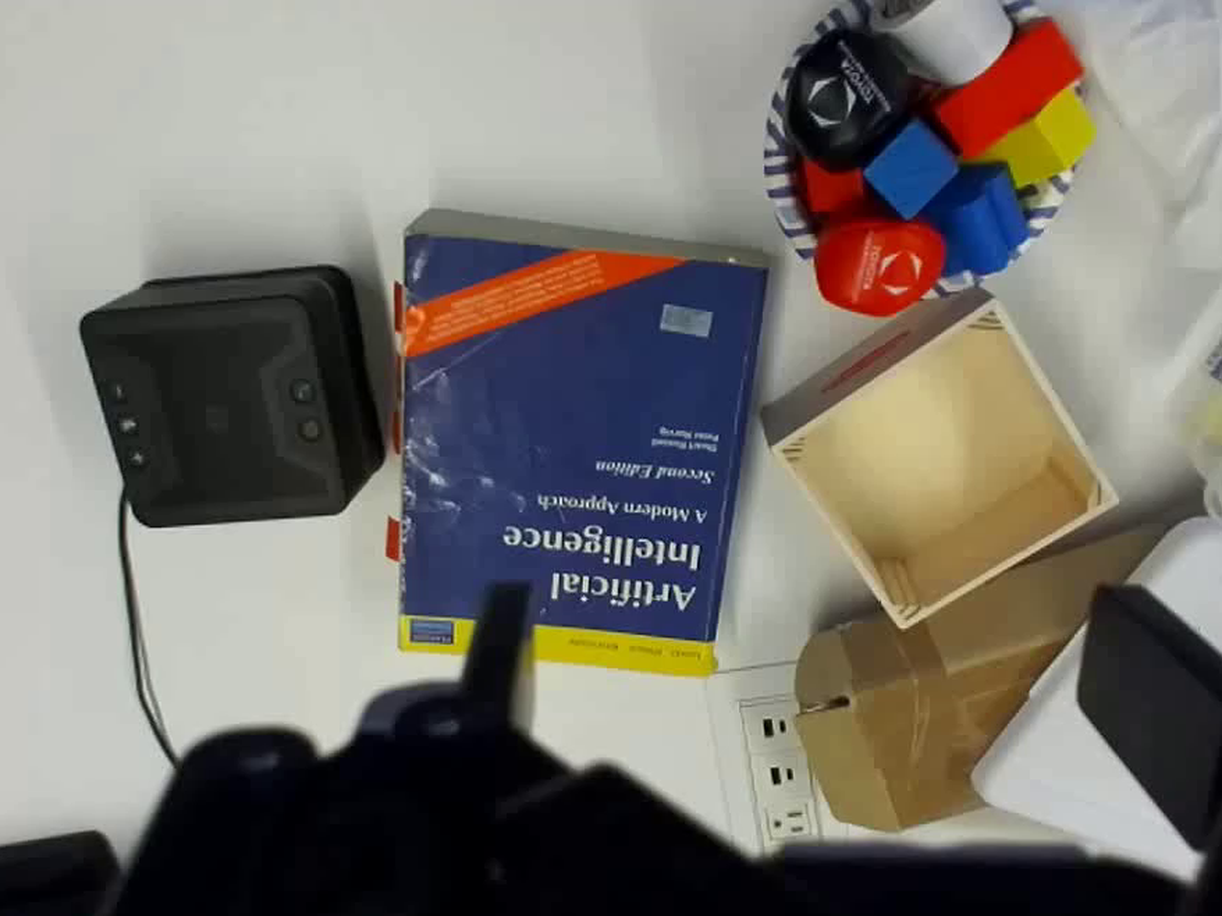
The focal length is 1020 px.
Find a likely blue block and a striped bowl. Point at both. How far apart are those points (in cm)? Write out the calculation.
Likely blue block: pixel (912, 169), depth ≈ 45.1 cm
Striped bowl: pixel (784, 181), depth ≈ 50.6 cm
Gap across the image ≈ 4.9 cm
Depth gap = 50.6 − 45.1 = 5.5 cm
Distance = √(gap across the image² + depth gap²) = √(4.9² + 5.5²) = 7.4 cm
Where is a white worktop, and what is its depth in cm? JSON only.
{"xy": [247, 138], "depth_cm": 51.4}
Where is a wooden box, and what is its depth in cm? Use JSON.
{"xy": [941, 446], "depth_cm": 58.6}
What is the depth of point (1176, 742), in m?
0.134
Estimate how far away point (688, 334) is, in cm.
52.4
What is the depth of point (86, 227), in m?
0.530
